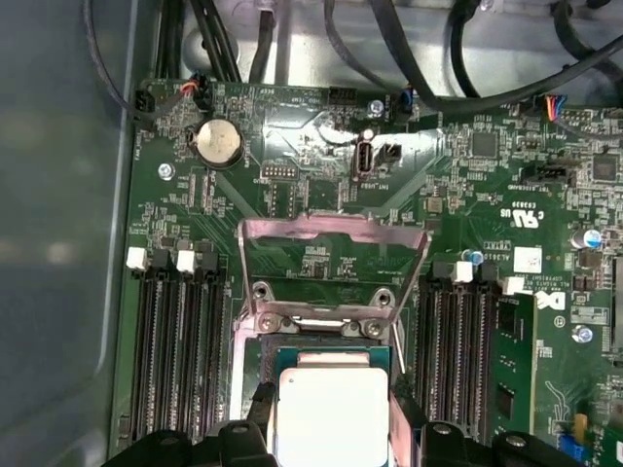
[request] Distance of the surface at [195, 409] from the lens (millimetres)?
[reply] 170 millimetres.
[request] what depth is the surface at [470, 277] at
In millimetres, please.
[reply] Looks like 159 millimetres.
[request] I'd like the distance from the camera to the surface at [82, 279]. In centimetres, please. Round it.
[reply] Close to 15 centimetres.
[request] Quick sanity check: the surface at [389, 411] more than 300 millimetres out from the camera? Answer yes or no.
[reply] no
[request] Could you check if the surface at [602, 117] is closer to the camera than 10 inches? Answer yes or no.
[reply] yes
